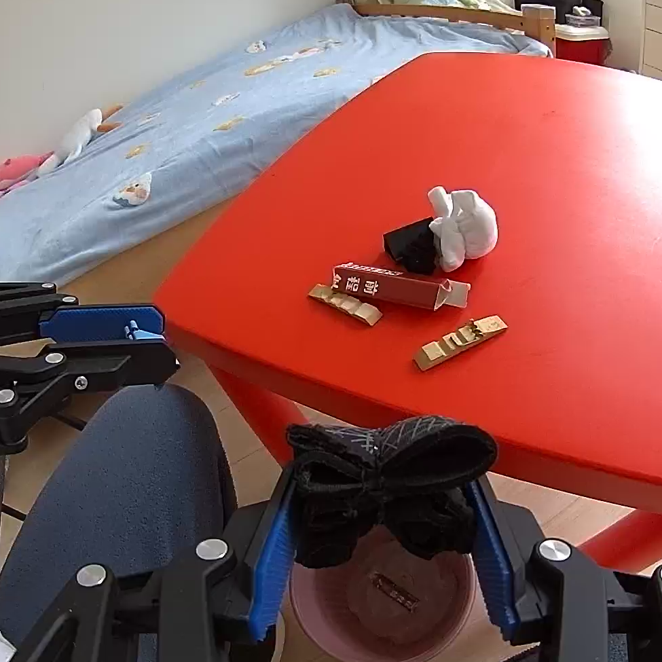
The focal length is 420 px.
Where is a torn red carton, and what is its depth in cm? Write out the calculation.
Pixel: (366, 282)
Opposite edges: (333, 277), (467, 298)
Size in the image = √((467 - 333)² + (298 - 277)²) = 136 px
True size ≈ 9.3 cm
Distance from the camera = focal length · true size / size in the image = 420 · 9.3 / 136 = 28.7 cm
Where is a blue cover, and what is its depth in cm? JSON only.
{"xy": [324, 67], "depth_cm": 91.1}
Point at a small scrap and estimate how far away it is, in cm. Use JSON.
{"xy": [430, 355], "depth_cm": 24.0}
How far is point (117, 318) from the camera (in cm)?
16.1
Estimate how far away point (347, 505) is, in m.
0.096
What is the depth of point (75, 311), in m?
0.149
